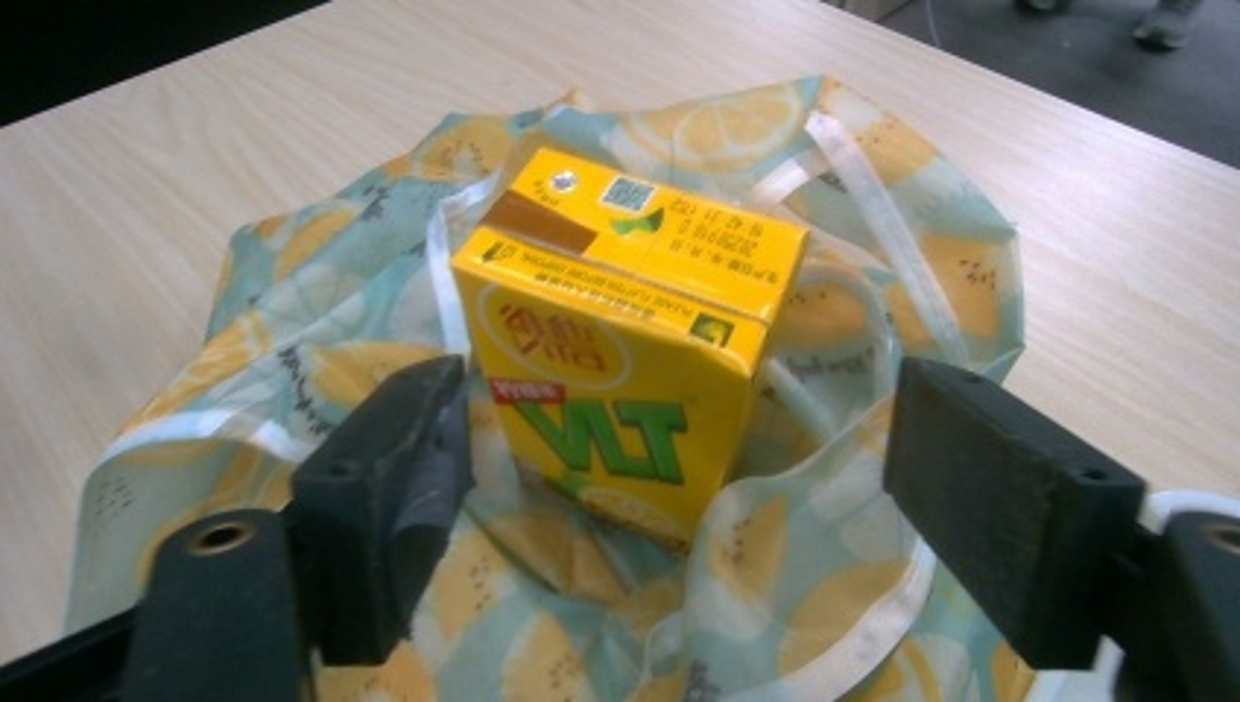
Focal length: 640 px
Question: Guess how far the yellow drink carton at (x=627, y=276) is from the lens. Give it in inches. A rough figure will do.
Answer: 5

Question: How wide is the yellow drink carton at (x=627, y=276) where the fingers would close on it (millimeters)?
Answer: 61

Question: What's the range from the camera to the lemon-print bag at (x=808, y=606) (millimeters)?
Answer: 121

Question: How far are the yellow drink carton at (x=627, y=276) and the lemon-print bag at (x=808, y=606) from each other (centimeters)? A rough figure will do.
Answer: 7

